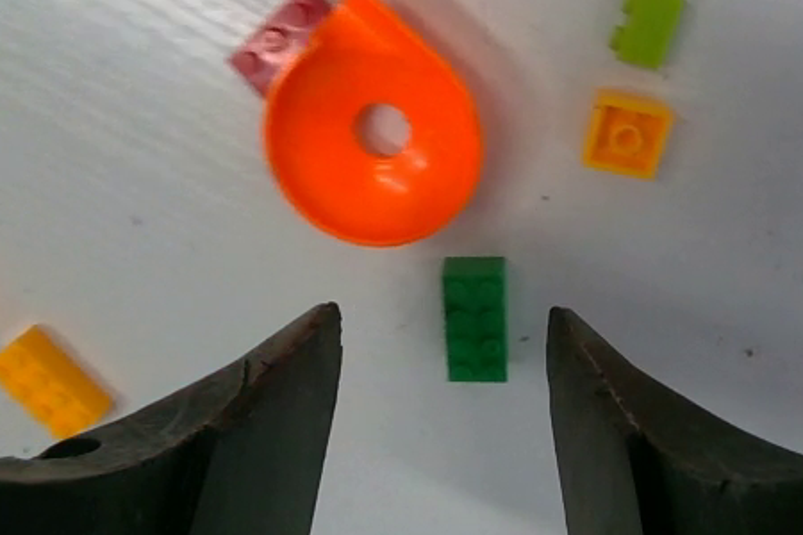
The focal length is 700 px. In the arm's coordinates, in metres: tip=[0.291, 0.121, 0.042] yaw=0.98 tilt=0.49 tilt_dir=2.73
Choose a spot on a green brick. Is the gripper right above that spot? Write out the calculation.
Green brick: at (473, 282)
Going straight down, the gripper lands at: (453, 275)
Gap right in the picture ≈ 0.006 m
Gap up in the picture ≈ -0.001 m
Picture right, in the arm's axes = (cos(yaw), sin(yaw)) = (cos(0.98), sin(0.98)) = (0.557, 0.830)
Picture up, in the arm's axes = (-sin(yaw), cos(yaw)) = (-0.830, 0.557)
Move = gap right · picture right + gap up · picture up = 0.006 · (0.557, 0.830) + (-0.001) · (-0.830, 0.557) = (0.004, 0.004) m
Target = tip + move = (0.291, 0.121) + (0.004, 0.004) = (0.295, 0.125) m
Length of the move = √(0.004² + 0.004²) = 0.006 m
Lined up (within 0.02 m)? 0.006 < 0.02, so yes
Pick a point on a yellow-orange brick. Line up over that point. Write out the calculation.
Yellow-orange brick: at (36, 373)
Going straight down, the gripper lands at: (453, 275)
Gap right in the picture ≈ -0.118 m
Gap up in the picture ≈ -0.036 m
Picture right, in the arm's axes = (cos(yaw), sin(yaw)) = (cos(0.98), sin(0.98)) = (0.557, 0.830)
Picture up, in the arm's axes = (-sin(yaw), cos(yaw)) = (-0.830, 0.557)
Move = gap right · picture right + gap up · picture up = -0.118 · (0.557, 0.830) + (-0.036) · (-0.830, 0.557) = (-0.036, -0.118) m
Target = tip + move = (0.291, 0.121) + (-0.036, -0.118) = (0.255, 0.003) m
Length of the move = √((-0.036)² + (-0.118)²) = 0.123 m
Lined up to begin with (within 0.02 m)? 0.123 ≥ 0.02, so no
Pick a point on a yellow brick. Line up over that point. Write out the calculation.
Yellow brick: at (627, 132)
Going straight down, the gripper lands at: (453, 275)
Gap right in the picture ≈ 0.039 m
Gap up in the picture ≈ 0.036 m
Picture right, in the arm's axes = (cos(yaw), sin(yaw)) = (cos(0.98), sin(0.98)) = (0.557, 0.830)
Picture up, in the arm's axes = (-sin(yaw), cos(yaw)) = (-0.830, 0.557)
Move = gap right · picture right + gap up · picture up = 0.039 · (0.557, 0.830) + 0.036 · (-0.830, 0.557) = (-0.008, 0.052) m
Target = tip + move = (0.291, 0.121) + (-0.008, 0.052) = (0.283, 0.173) m
Length of the move = √((-0.008)² + 0.052²) = 0.053 m
Lined up to begin with (within 0.02 m)? 0.053 ≥ 0.02, so no
